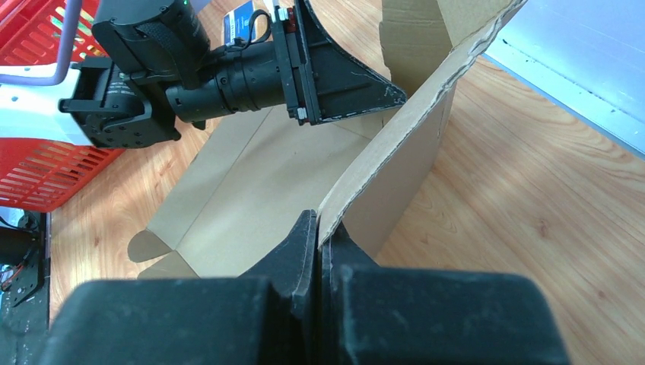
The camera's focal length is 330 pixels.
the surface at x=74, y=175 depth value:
23 inches
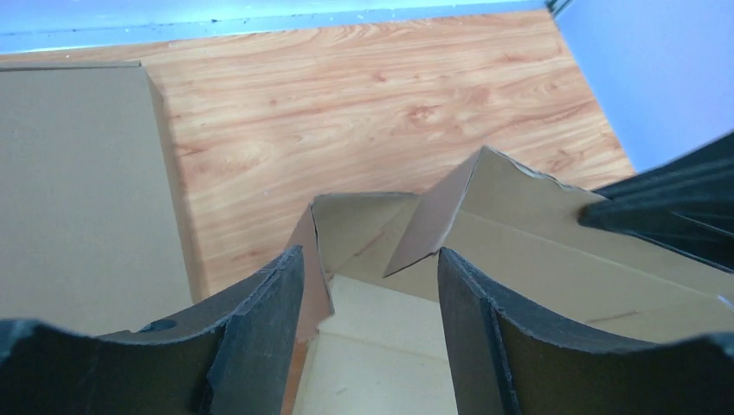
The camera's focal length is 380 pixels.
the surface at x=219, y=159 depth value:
16 inches
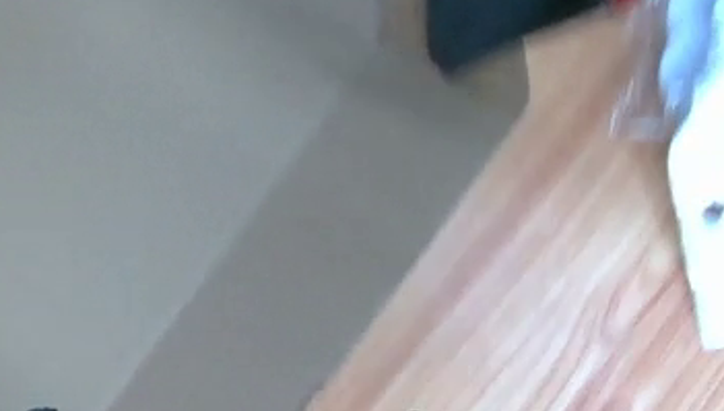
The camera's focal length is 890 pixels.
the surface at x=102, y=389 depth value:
12 inches
